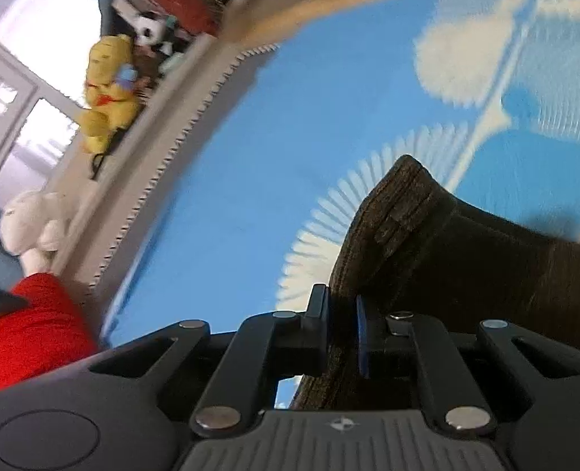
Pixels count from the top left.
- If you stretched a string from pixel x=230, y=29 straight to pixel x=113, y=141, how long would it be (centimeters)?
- 51.5 cm
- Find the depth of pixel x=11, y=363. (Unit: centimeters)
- 68.9 cm
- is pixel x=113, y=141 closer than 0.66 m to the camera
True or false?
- false
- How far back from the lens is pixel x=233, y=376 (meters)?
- 0.074 m
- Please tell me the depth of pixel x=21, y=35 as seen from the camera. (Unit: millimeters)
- 1579 mm
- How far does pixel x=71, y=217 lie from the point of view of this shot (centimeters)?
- 124.2 cm
